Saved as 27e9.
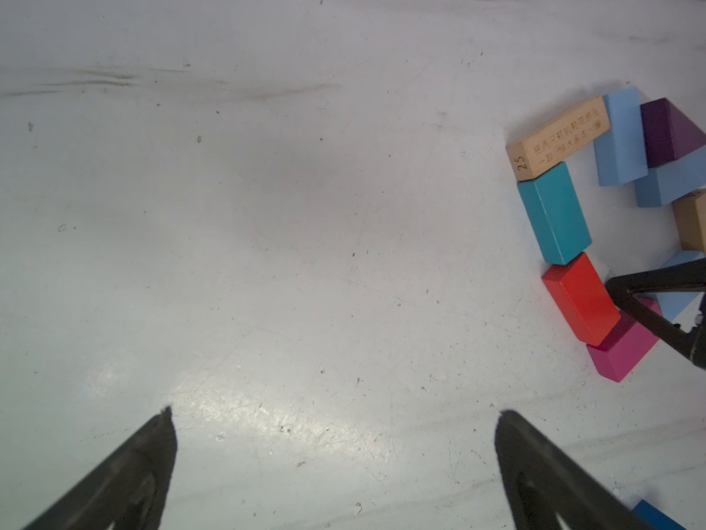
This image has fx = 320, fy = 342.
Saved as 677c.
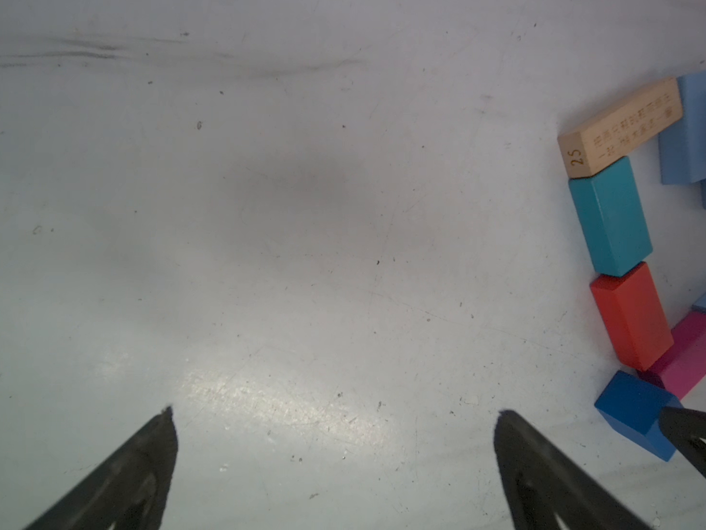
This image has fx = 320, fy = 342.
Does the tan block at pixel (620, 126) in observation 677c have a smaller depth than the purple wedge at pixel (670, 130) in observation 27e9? yes
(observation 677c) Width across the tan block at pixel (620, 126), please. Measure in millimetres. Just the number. 27
